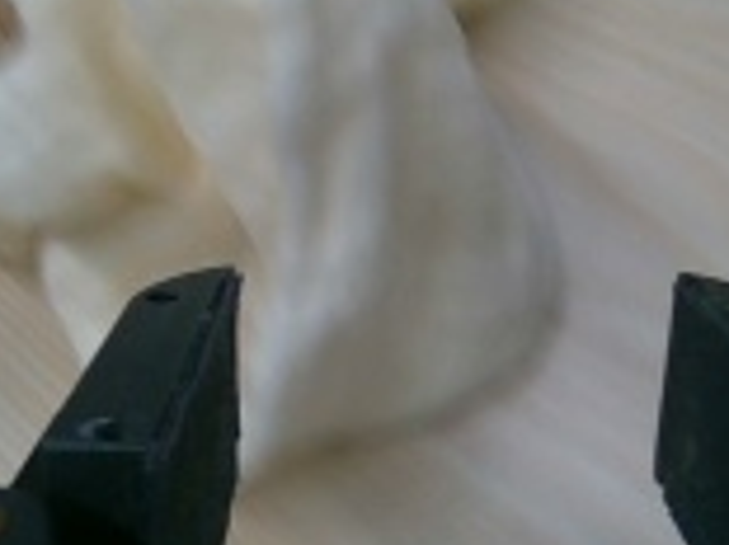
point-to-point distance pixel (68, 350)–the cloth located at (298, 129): 69 mm.
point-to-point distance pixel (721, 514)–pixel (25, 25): 128 mm.
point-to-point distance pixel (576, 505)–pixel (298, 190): 65 mm.
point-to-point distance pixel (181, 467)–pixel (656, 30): 171 mm.
